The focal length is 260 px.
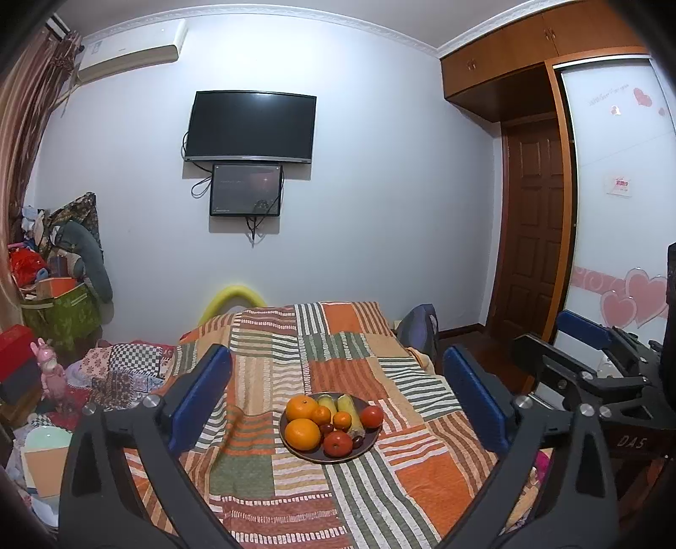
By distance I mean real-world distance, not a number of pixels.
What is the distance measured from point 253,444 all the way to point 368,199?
1494mm

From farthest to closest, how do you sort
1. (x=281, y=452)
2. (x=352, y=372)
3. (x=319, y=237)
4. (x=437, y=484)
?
(x=319, y=237)
(x=352, y=372)
(x=281, y=452)
(x=437, y=484)

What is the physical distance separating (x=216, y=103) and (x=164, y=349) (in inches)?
50.33

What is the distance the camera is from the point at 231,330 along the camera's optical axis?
68.4 cm

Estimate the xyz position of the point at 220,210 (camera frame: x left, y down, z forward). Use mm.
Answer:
(632, -333, 1255)

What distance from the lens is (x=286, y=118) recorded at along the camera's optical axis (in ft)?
4.148

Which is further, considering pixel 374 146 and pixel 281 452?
pixel 374 146

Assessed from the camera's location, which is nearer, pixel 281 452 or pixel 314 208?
pixel 281 452

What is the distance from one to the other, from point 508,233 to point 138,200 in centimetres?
274.8

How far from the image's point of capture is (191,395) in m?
0.074

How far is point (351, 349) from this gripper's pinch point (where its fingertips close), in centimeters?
63.6

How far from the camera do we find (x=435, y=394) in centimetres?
54.7

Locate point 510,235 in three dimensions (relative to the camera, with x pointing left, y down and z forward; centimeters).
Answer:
(-148.2, -32.3, 188.4)

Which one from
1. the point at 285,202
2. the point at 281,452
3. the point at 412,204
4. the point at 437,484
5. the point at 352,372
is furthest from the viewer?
the point at 412,204

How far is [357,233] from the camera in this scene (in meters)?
1.634

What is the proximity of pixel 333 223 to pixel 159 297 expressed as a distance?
117.2 cm

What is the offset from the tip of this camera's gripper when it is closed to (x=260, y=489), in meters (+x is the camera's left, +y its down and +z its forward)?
(0.121, 0.299, 0.151)

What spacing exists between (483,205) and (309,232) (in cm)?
154.8

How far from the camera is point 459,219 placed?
74.84 inches

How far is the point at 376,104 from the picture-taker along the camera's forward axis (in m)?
1.481

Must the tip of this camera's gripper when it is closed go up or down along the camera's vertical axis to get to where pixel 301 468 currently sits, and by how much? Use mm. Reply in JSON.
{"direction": "down", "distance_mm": 290}

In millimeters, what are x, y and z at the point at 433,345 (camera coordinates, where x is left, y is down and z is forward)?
(-633, 487, 1620)

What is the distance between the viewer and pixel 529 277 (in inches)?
67.31

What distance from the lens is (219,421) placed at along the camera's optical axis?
1.384ft

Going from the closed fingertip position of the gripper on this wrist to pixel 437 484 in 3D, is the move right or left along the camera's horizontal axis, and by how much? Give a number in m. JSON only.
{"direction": "right", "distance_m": 0.155}

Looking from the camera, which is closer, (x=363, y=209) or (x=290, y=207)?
(x=290, y=207)

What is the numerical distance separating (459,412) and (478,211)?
1.949m
